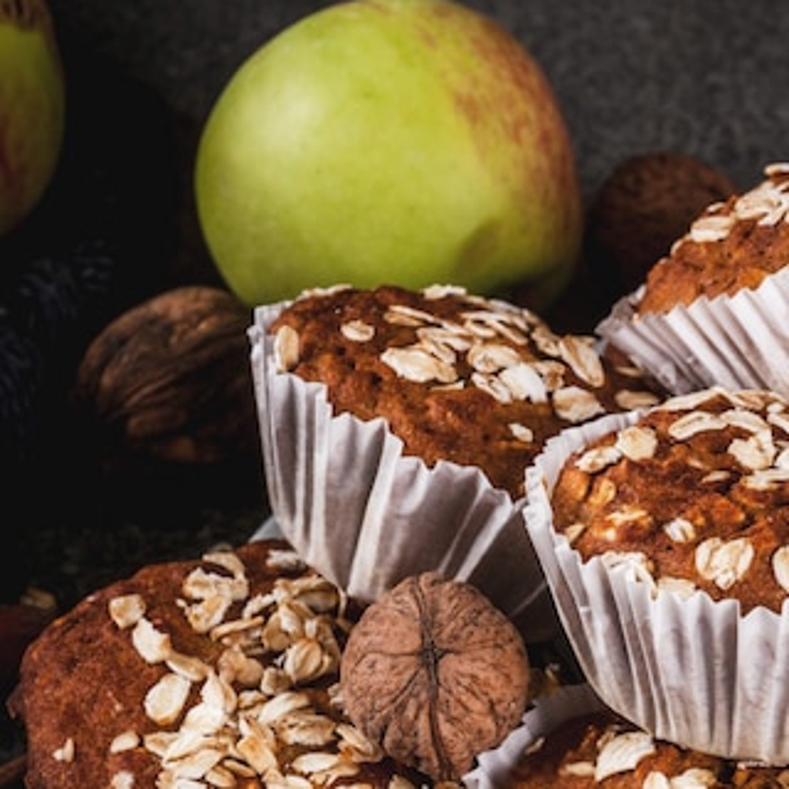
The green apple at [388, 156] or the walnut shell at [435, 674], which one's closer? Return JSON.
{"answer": "walnut shell"}
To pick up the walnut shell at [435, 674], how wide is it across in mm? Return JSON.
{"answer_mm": 32}
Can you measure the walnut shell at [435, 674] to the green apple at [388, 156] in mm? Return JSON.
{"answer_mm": 162}
